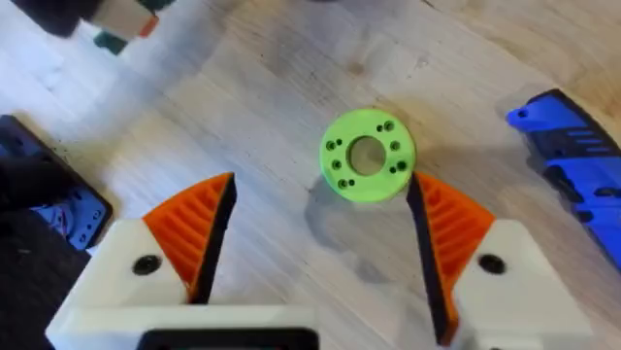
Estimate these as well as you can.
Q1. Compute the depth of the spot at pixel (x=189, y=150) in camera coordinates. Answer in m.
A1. The spot at pixel (x=189, y=150) has a depth from the camera of 0.401m.

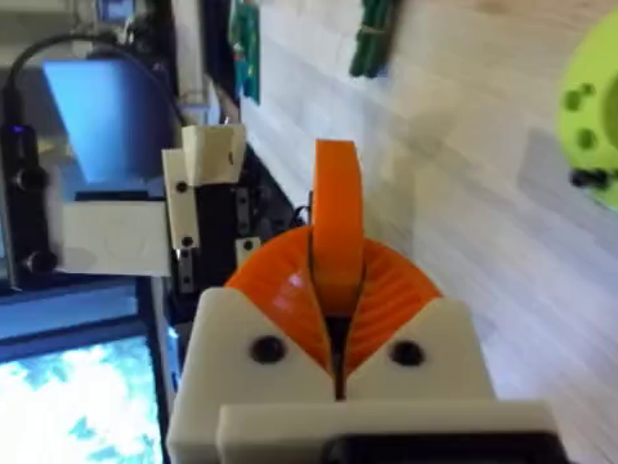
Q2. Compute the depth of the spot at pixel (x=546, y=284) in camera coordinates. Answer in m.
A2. The spot at pixel (x=546, y=284) has a depth from the camera of 0.270m.

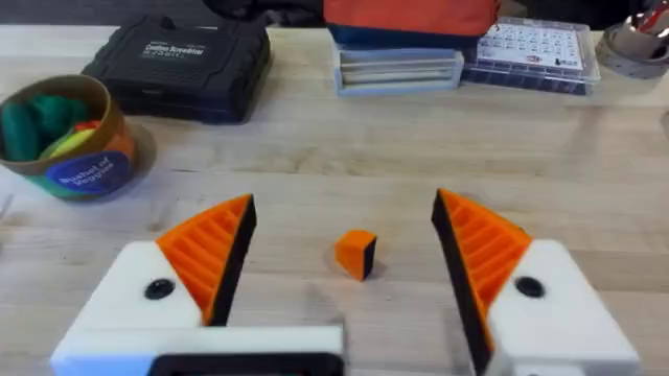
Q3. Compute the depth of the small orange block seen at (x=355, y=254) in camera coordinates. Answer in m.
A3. The small orange block seen at (x=355, y=254) has a depth from the camera of 0.365m.

